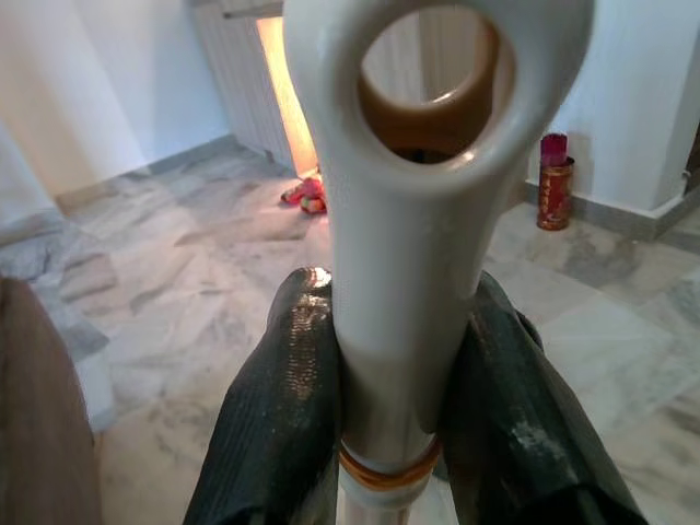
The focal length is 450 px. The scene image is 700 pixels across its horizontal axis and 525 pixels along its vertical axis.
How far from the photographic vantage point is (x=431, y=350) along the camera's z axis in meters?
0.065

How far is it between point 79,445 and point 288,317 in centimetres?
98.1

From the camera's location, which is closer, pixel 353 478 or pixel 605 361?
pixel 353 478

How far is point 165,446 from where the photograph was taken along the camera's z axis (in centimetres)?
101.9

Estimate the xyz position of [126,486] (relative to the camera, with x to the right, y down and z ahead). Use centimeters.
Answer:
(-48.5, 48.2, 94.8)

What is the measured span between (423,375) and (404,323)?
0.040 feet

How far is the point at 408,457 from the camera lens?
8.5cm

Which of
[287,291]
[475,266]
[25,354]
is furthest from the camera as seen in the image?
[25,354]

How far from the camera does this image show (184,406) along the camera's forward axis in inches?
43.74

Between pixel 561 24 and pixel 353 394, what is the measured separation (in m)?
0.062

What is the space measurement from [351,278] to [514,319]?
3.1cm

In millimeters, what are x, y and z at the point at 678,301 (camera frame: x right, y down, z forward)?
(811, 100, 1102)

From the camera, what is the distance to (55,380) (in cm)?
87.6

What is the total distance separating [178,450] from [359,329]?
3.625 feet

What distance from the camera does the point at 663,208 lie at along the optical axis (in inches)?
50.54

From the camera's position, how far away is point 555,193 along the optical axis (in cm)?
136.9

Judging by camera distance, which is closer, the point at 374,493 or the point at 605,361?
the point at 374,493

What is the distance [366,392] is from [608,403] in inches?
40.63

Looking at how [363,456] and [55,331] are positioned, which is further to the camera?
[55,331]

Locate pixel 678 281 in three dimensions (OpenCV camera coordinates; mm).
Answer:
(852, 54, 1157)

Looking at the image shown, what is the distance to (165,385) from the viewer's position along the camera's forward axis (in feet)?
3.890

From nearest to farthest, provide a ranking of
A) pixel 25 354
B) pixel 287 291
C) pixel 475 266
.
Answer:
1. pixel 475 266
2. pixel 287 291
3. pixel 25 354

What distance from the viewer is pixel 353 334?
0.214 ft
